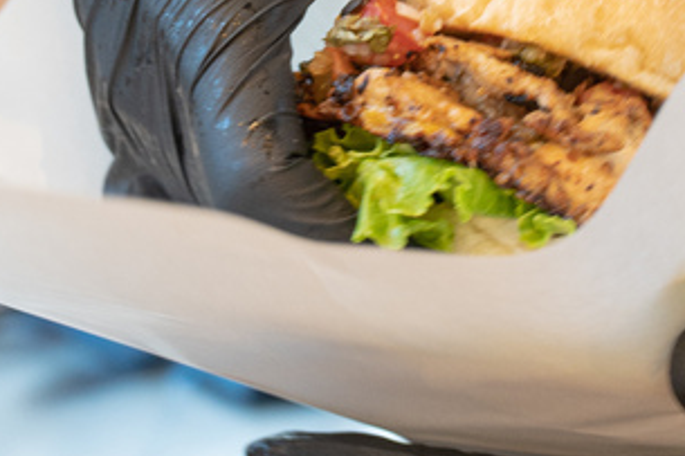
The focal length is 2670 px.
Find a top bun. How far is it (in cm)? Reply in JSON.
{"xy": [576, 1], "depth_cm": 67.9}
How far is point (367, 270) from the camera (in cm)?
58.8
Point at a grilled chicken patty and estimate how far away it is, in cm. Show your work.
Location: (490, 115)
Opposite edges: (297, 77), (634, 147)
Size in pixels = √((634 - 297)² + (147 - 77)²) = 344 px
Physical size ≈ 8.8 cm
Depth = focal length × physical size / size in pixels = 2670 × 8.8 / 344 = 68.3 cm
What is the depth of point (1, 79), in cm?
78.1
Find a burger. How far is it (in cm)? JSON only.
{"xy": [504, 84], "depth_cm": 69.2}
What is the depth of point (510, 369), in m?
0.618
